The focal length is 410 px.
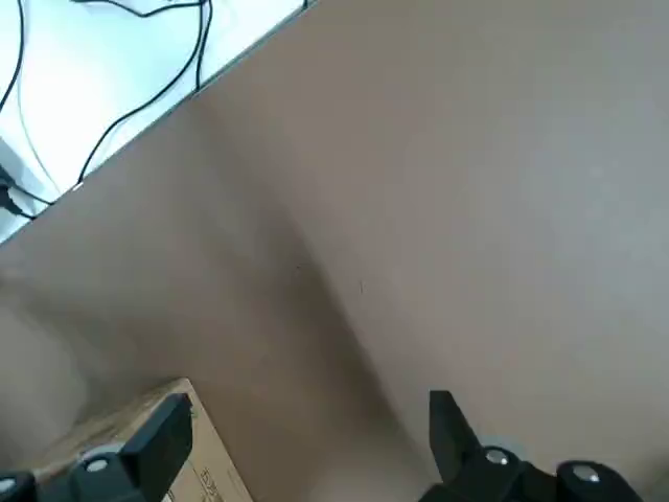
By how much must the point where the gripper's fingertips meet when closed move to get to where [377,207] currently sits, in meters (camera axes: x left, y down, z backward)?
(-0.070, -0.121, -0.437)

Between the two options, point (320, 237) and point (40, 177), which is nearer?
point (320, 237)

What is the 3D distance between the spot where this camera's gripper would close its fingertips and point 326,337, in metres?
0.466

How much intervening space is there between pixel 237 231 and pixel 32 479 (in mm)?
521

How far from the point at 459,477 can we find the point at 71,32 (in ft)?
2.587

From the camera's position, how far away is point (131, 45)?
613 mm

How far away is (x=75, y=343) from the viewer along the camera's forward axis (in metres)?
0.657

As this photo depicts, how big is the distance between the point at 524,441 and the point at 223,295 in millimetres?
504

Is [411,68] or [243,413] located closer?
[411,68]

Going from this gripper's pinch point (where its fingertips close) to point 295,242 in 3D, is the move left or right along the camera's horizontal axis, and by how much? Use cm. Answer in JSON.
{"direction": "left", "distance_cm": 5.2}

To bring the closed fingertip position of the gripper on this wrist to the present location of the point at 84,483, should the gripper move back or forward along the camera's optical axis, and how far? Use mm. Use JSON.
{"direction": "back", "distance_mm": 64}

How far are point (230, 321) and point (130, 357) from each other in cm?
18.1

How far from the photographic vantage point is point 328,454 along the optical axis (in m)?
0.630

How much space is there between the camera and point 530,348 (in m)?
0.586

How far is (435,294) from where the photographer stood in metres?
0.594

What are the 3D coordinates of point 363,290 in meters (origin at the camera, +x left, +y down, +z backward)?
(-0.041, 0.056, -0.604)

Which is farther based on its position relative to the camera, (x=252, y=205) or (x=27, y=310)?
(x=27, y=310)

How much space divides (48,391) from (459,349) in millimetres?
671

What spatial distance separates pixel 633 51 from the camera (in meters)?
0.541

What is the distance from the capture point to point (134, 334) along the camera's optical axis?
2.119 feet

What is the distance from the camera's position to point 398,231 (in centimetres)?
59.2

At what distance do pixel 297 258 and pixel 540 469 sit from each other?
478 mm

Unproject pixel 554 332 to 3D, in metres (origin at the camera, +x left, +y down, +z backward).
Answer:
(-0.316, 0.115, -0.581)

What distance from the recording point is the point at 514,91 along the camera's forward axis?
56.1 cm

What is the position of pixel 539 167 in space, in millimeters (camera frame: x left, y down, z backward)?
(-286, -119, -565)
